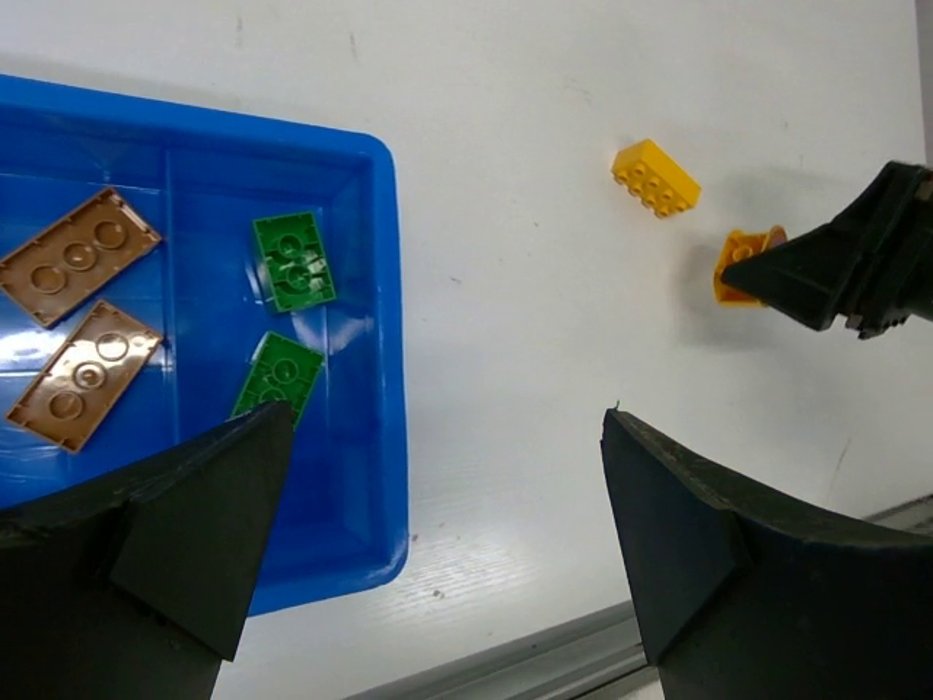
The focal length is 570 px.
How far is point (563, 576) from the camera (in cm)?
39.9
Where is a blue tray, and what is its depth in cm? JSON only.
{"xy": [201, 171], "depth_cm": 25.8}
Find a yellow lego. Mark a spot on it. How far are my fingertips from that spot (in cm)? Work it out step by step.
Where the fingertips would meet: at (443, 419), depth ≈ 14.9 cm
Yellow lego: at (652, 178), depth ≈ 42.3 cm
Forward = object depth − fingertip depth = 42.3 − 14.9 = 27.4 cm
Right of the fingertips ≈ 14.4 cm
Down from the fingertips ≈ -14.8 cm
Straight-line distance = √(forward² + right² + down²) = √(27.4² + 14.4² + (-14.8)²) = 34.3 cm
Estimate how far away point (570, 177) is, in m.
0.42
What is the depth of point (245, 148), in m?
0.24
